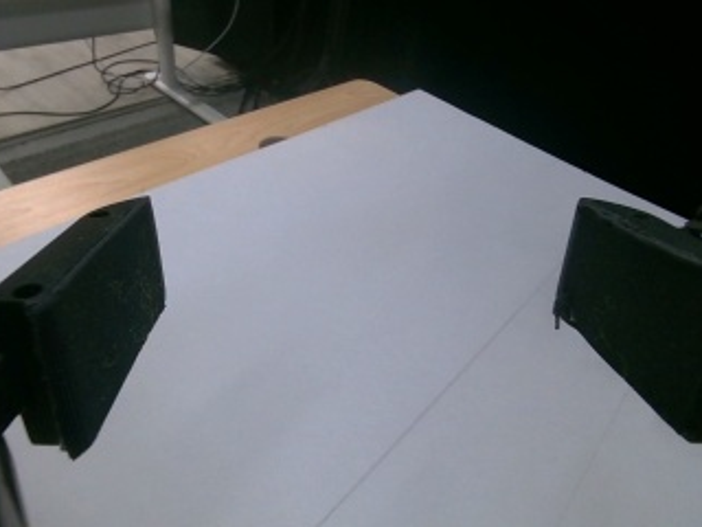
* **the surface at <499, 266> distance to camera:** 42.7 centimetres
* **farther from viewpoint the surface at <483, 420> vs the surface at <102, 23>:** the surface at <102, 23>
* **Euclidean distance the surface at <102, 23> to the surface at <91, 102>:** 35.2 centimetres
